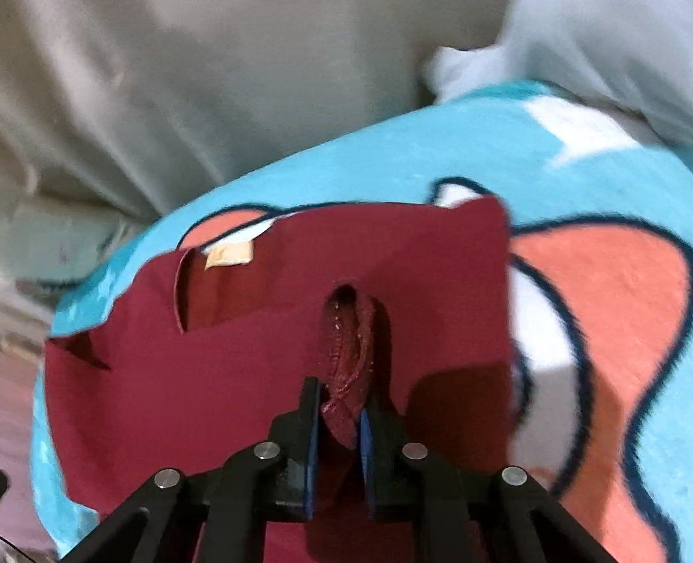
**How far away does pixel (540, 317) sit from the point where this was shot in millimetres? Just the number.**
122

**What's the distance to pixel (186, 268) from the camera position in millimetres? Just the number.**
225

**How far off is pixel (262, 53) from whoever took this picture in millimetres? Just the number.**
211

